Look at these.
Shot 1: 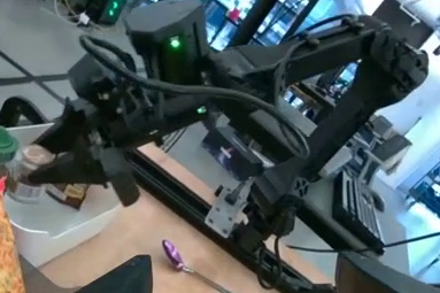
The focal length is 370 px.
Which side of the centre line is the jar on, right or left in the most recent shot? Left
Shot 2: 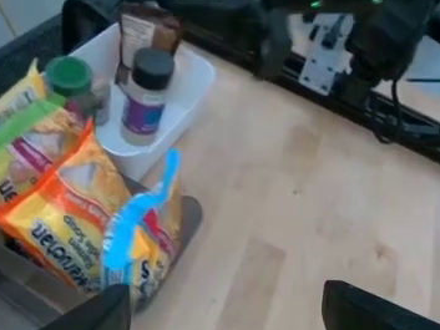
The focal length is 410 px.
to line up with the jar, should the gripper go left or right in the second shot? Left
